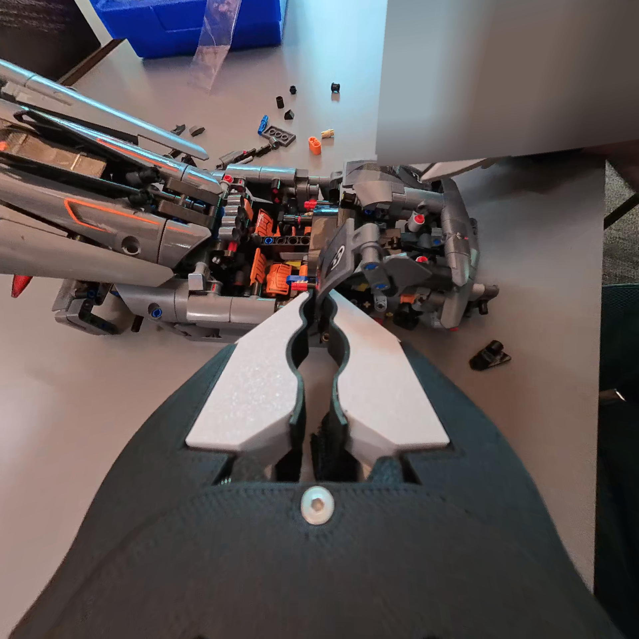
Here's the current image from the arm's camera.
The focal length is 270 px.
Seen from the camera, the grey Lego car model seen at [207, 304] lies at a depth of 145 millimetres.
Looking through the camera, the blue bin seen at [193, 24] is about 303 millimetres away.
As the crow flies, the grey Lego car model seen at [207, 304] to the grey curved panel sub-assembly seen at [345, 256] is 82 millimetres.
The image puts the spot at pixel [65, 367] at a depth of 188 millimetres.
Between the blue bin seen at [193, 24] and the spot at pixel [42, 142], the distance is 307 millimetres.
The depth at the grey curved panel sub-assembly seen at [345, 256] is 106 millimetres.
Seen from the camera, the spot at pixel [603, 174] lies further off than the spot at pixel [105, 204] by about 90 millimetres.
